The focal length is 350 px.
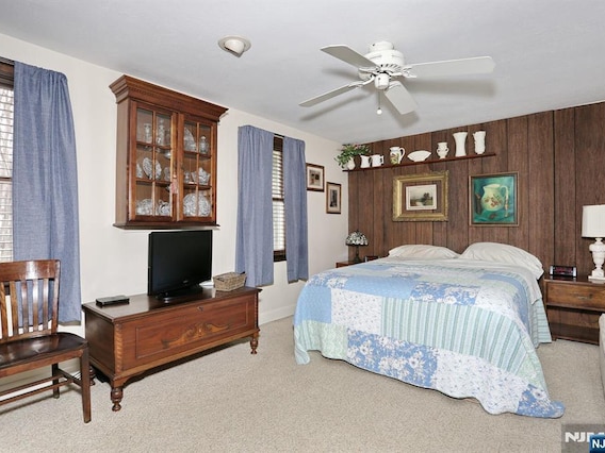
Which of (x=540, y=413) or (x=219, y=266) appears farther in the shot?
(x=219, y=266)

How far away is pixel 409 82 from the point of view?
3311mm

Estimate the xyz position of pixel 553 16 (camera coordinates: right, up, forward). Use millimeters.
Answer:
(1584, 1332, 2280)

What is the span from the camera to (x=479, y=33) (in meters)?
2.46

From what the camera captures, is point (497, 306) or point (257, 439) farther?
point (497, 306)

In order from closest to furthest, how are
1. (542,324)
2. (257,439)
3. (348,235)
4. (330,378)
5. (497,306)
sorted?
(257,439), (497,306), (330,378), (542,324), (348,235)

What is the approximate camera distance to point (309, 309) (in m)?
3.23

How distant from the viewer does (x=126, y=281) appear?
307 centimetres

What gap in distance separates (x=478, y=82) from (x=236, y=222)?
2.85m

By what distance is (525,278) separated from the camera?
3400 millimetres

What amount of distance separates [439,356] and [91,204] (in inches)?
118

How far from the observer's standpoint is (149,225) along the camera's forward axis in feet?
9.87

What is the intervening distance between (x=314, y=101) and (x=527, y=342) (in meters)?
2.29

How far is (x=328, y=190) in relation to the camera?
5533 millimetres

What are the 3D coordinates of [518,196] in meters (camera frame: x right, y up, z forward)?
(2.67, 0.38, 4.46)

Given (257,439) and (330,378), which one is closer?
(257,439)

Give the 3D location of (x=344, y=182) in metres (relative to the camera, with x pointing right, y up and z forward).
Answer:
(0.69, 0.74, 5.89)

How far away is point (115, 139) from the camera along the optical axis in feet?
9.77

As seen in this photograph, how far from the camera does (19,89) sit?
94.0 inches

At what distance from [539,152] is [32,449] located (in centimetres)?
543

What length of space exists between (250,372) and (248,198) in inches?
76.6

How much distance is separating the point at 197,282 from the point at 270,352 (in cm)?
99

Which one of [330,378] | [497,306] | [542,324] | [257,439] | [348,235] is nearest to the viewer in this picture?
[257,439]
